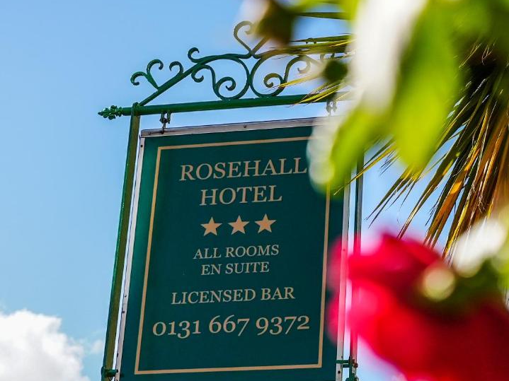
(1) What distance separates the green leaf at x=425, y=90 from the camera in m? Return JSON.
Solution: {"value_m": 0.618}
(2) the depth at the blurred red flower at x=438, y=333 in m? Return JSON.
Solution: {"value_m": 0.642}
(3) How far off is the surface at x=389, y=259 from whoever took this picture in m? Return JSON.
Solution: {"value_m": 0.645}
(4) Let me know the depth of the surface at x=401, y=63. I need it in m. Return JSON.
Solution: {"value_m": 0.616}
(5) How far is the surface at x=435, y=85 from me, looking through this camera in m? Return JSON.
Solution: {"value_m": 0.618}
